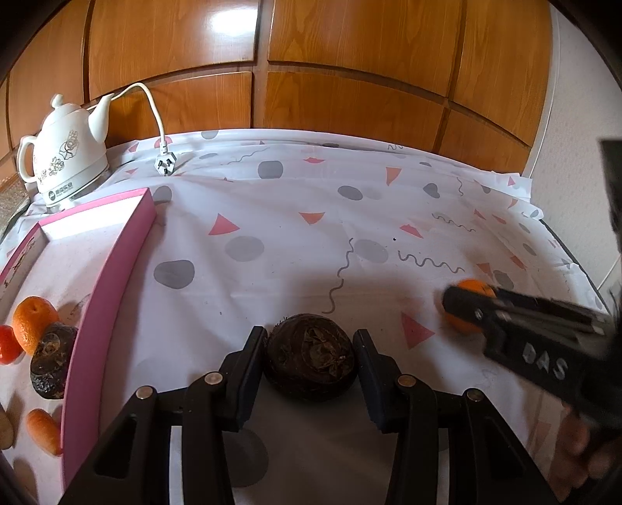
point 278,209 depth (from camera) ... 22 cm
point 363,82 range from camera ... 33 cm
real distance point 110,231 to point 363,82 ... 45 cm
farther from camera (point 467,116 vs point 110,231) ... Point 467,116
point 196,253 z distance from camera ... 16 cm
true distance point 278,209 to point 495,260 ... 25 cm
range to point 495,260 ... 21 cm
